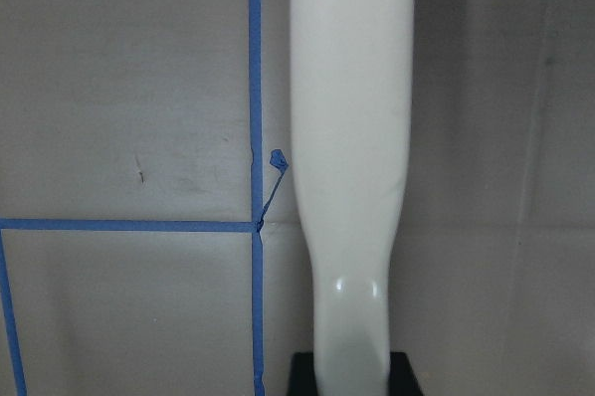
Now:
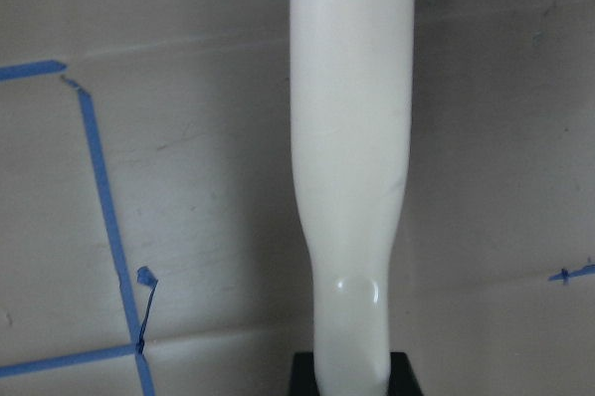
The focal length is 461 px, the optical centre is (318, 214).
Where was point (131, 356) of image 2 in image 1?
[248, 234]
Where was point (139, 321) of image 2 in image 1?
[263, 202]
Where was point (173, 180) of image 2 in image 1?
hidden
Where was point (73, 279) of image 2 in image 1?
[209, 149]
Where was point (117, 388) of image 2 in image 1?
[229, 262]
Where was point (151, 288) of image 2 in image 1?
[281, 171]
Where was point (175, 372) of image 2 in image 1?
[285, 256]
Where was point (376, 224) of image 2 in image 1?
moved
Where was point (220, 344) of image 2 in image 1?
hidden
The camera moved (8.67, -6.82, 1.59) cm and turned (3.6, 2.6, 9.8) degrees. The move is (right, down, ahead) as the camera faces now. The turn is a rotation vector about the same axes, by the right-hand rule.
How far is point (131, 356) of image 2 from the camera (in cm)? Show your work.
Same point in image 1: (248, 234)
Lens distortion: small
With the camera's turn undone = (248, 234) rotated by (-3.6, -2.6, -9.8) degrees = (233, 277)
Parallax in x = 233 - 131 = 102 px
Pixels from centre = 233 - 318 = -85 px
Depth = (focal length * move right - pixels from centre * move ahead) / parallax = (461 * 8.67 - (-85) * 1.59) / 102 = (3996.87 - (-135.15)) / 102 = 4132.02 / 102 = 40.5 cm
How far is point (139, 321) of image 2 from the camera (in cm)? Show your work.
Same point in image 1: (263, 202)
Lens distortion: small
With the camera's turn undone = (263, 202) rotated by (-3.6, -2.6, -9.8) degrees = (243, 242)
Parallax in x = 243 - 139 = 104 px
Pixels from centre = 243 - 318 = -75 px
Depth = (focal length * move right - pixels from centre * move ahead) / parallax = (461 * 8.67 - (-75) * 1.59) / 104 = (3996.87 - (-119.25)) / 104 = 4116.12 / 104 = 39.6 cm
